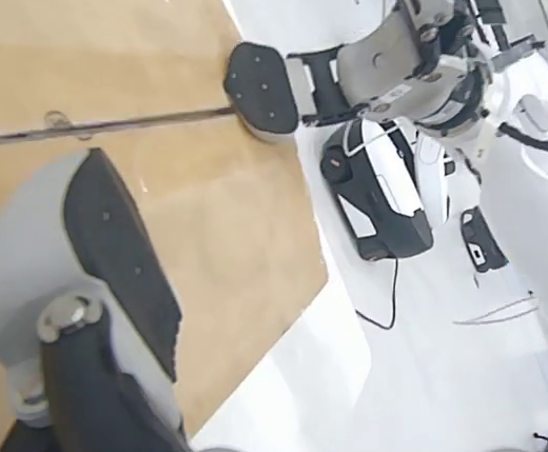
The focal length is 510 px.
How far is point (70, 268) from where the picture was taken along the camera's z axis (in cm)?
9.3

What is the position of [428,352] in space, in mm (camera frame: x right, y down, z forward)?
(884, 729, 2881)

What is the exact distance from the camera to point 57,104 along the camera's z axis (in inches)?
7.73

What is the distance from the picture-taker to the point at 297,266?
31.5 centimetres

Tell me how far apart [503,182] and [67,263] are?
0.364m

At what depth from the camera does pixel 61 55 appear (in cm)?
20.3

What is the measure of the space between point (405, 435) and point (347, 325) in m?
1.815

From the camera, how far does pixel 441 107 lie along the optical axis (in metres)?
0.301

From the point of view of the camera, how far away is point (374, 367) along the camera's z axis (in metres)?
2.224

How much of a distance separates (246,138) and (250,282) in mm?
85

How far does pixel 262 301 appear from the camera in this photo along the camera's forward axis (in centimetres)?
27.6

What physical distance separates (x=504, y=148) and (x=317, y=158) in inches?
80.38

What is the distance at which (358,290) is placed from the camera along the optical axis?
2.339 metres

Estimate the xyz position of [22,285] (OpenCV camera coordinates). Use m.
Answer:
(-0.041, 0.009, 0.091)

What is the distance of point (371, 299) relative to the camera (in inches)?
95.56

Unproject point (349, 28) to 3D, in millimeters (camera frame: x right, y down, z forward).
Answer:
(543, -1448, 3542)
